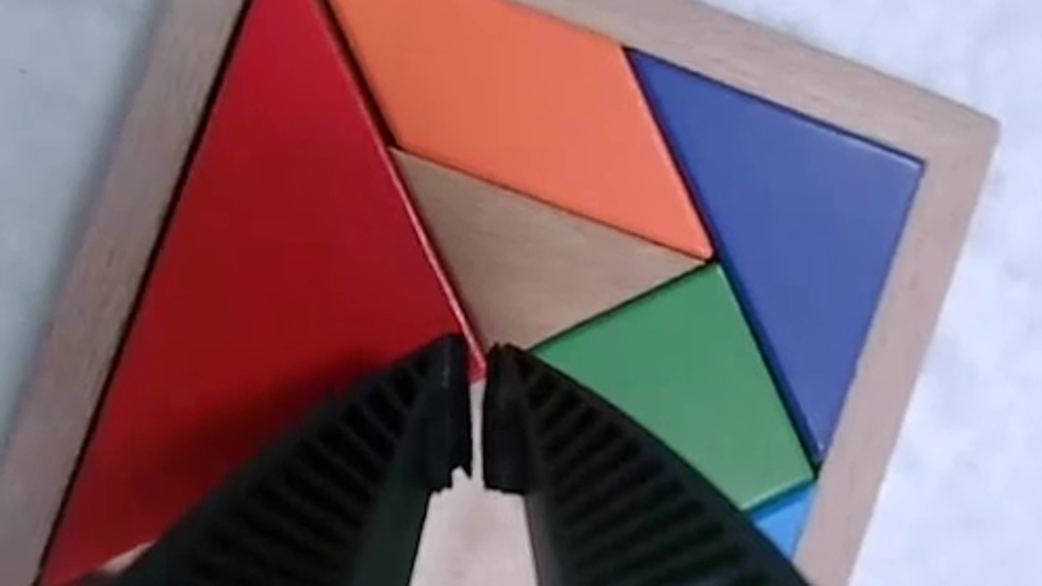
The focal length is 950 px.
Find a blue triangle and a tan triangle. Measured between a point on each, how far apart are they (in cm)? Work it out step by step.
Blue triangle: pixel (803, 202), depth ≈ 13.9 cm
Tan triangle: pixel (536, 267), depth ≈ 13.6 cm
Gap in the image plane ≈ 4.0 cm
Depth gap = 13.9 − 13.6 = 0.3 cm
Straight-line distance = √(gap in the image plane² + depth gap²) = √(4.0² + 0.3²) = 4.0 cm
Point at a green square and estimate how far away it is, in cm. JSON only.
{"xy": [673, 356], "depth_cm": 13.7}
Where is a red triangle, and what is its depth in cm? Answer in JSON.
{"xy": [295, 278], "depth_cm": 13.4}
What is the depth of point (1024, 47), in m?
0.15
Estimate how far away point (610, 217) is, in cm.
13.6
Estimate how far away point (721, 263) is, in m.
0.14
